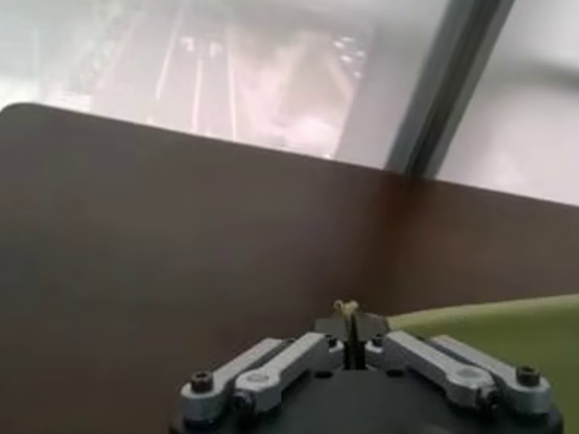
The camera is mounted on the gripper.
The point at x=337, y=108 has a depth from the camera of 0.736 metres.
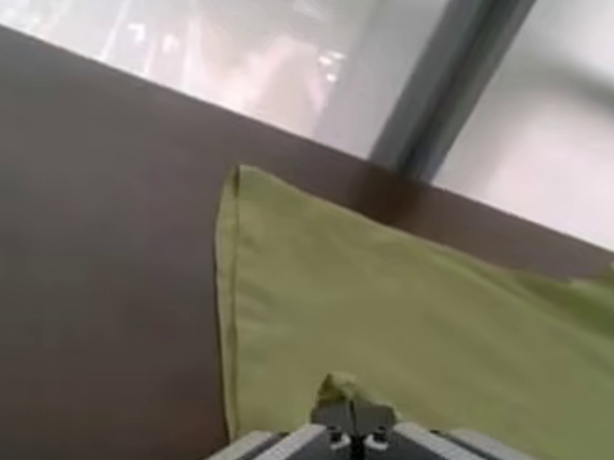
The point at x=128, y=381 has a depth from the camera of 0.256 metres.
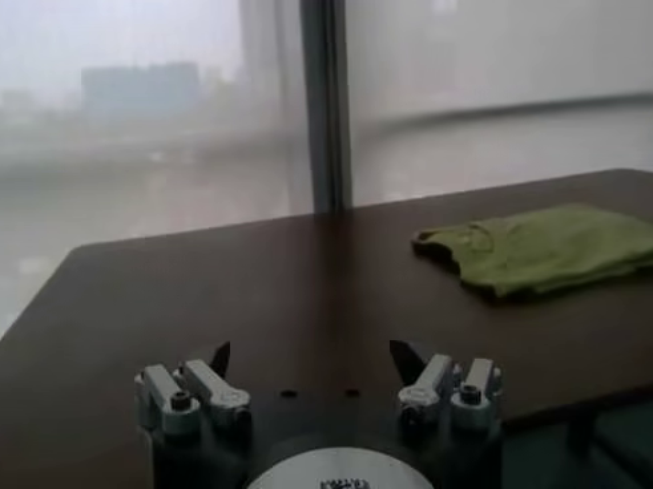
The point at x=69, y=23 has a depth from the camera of 0.769 metres.
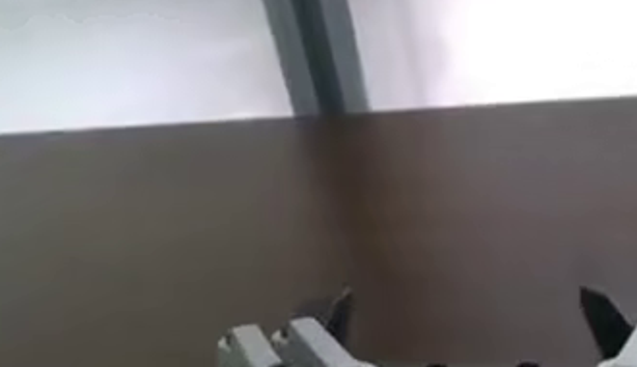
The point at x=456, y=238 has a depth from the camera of 0.356 metres.
